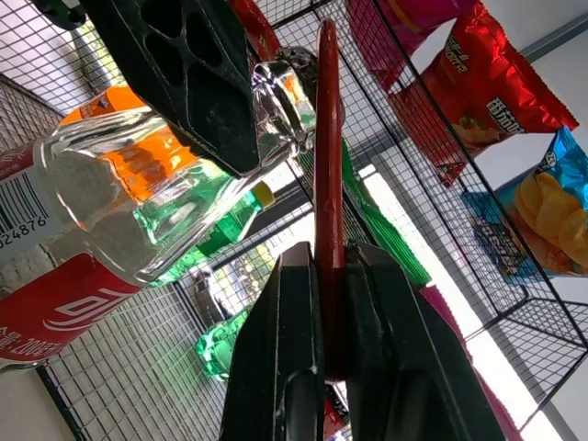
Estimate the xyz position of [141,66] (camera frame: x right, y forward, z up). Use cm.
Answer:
(-2.9, 7.0, 2.9)

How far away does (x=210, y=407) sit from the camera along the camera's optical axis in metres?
0.347

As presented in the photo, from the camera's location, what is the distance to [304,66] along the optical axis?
0.109 metres

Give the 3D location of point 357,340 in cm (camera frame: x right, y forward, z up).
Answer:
(1.2, 6.4, -2.2)

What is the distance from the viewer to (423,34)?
347 millimetres

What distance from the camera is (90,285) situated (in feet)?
0.398

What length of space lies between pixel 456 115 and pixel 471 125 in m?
0.018

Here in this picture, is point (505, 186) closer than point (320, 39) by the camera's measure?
No

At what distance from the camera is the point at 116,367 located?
0.243 meters

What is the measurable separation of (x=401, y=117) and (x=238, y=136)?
0.386 meters

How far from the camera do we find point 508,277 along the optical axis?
0.404 m

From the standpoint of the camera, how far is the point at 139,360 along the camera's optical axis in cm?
27.6

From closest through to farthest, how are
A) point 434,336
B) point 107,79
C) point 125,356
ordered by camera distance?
1. point 434,336
2. point 125,356
3. point 107,79

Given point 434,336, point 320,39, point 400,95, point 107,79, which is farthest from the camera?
point 107,79

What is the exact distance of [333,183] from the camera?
3.43 inches

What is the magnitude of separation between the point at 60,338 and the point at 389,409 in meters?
0.130

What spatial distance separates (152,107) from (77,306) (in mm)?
86

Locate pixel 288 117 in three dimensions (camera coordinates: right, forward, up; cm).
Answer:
(0.0, 11.0, 3.1)

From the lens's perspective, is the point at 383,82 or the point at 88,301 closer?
the point at 88,301

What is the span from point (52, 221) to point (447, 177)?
0.402 meters

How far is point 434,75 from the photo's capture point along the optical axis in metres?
0.357

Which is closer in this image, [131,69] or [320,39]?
[131,69]

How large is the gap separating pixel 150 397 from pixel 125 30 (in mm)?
265
